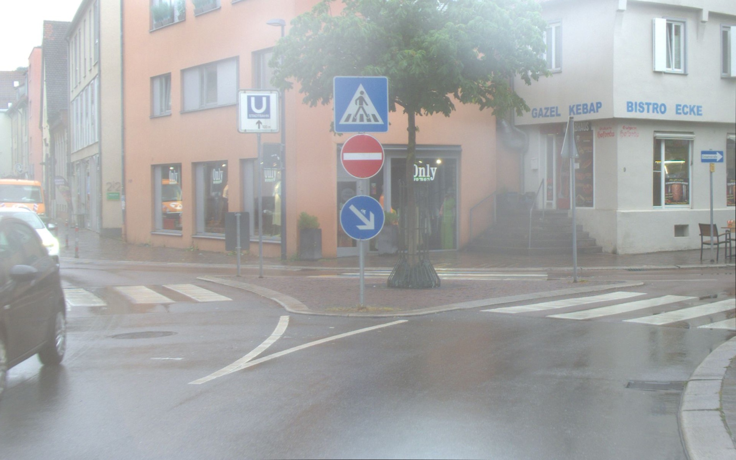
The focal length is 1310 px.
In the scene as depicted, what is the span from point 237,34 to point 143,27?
871 cm

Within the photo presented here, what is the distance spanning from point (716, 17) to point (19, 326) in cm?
2750

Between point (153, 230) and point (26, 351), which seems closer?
point (26, 351)

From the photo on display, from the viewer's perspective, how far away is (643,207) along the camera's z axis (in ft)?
110

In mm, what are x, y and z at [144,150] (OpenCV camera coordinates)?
(-7624, -2582, 45340)

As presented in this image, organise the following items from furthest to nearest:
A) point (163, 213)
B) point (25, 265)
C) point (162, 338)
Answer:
point (163, 213), point (162, 338), point (25, 265)

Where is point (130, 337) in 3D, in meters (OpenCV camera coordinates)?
(-2.71, 1.29, 15.16)

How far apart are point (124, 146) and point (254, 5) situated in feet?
50.7

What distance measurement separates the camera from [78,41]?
67858 mm

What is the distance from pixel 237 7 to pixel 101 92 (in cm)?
2073

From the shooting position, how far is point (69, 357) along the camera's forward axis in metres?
12.7

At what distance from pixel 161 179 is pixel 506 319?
92.1 feet

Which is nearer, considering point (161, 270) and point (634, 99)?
point (161, 270)

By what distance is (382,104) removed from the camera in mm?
17376

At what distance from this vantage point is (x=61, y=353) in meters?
12.7

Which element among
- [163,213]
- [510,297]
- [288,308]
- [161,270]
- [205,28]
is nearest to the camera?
[288,308]

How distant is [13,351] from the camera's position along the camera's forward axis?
1022 cm

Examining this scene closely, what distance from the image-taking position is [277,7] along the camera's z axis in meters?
34.8

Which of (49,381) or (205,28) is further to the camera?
(205,28)

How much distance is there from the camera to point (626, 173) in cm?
3338

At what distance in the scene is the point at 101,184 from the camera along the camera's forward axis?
56190 mm

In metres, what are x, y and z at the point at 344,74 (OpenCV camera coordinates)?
(-0.33, -2.43, 21.23)

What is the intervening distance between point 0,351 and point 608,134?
84.8ft
